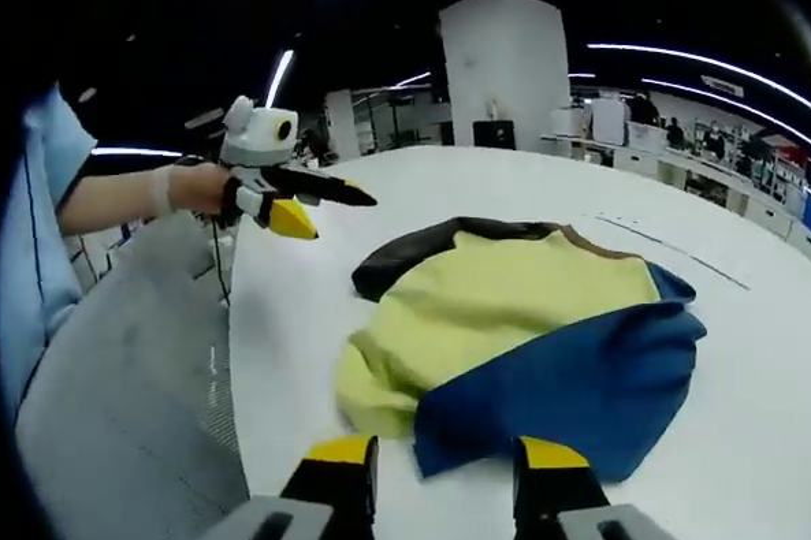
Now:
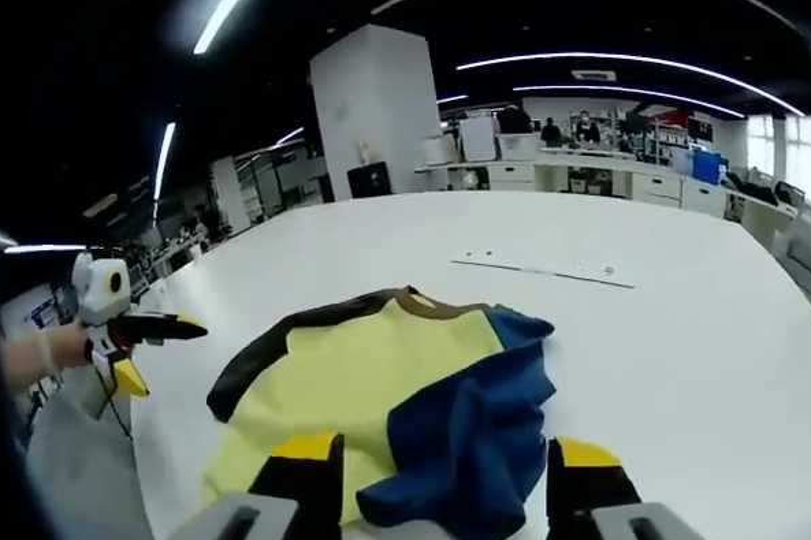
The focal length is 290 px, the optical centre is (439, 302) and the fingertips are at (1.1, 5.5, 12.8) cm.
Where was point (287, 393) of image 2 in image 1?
[456, 279]
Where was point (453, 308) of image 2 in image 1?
[613, 252]
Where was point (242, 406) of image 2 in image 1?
[404, 283]
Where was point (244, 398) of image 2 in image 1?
[405, 277]
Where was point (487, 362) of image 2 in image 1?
[647, 306]
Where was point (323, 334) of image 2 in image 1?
[488, 242]
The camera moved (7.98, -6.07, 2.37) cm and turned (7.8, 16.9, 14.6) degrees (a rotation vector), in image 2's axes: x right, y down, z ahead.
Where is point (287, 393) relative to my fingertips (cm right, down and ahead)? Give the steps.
Match in image 1: (456, 279)
Lens distortion: too large to triangulate
Estimated depth: about 22.0 cm
Right of the camera: about -13.3 cm
Down from the camera: about 7.9 cm
Offset = (right, down, depth) - fingertips = (-13.3, 7.9, 22.0) - (1.1, 5.5, 12.8) = (-14.4, 2.4, 9.2) cm
Between the fingers? no
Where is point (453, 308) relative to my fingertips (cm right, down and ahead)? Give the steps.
Match in image 1: (613, 252)
Lens distortion: too large to triangulate
Estimated depth: about 32.2 cm
Right of the camera = (x - centre x) * depth / focal length = (453 - 439) * 32.2 / 290 = 1.6 cm
Down from the camera = (y - centre y) * depth / focal length = (308 - 302) * 32.2 / 290 = 0.7 cm
Offset = (right, down, depth) - fingertips = (1.6, 0.7, 32.2) - (1.1, 5.5, 12.8) = (0.5, -4.8, 19.4) cm
Between the fingers? no
